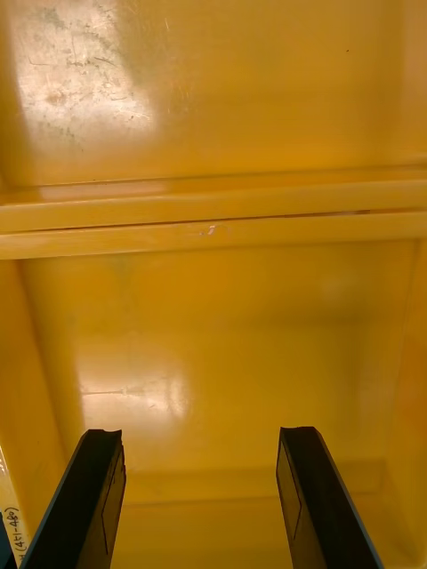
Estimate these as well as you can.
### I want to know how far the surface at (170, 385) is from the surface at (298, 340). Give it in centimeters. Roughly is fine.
approximately 11cm

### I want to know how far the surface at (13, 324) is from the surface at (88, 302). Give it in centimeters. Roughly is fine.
approximately 6cm

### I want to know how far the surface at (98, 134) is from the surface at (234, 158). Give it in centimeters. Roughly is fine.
approximately 9cm

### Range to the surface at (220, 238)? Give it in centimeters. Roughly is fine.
approximately 19cm

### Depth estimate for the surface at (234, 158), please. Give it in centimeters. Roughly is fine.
approximately 24cm

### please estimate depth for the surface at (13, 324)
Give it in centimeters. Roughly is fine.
approximately 26cm

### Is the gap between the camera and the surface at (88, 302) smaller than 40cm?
yes

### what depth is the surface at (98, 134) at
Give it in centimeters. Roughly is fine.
approximately 23cm

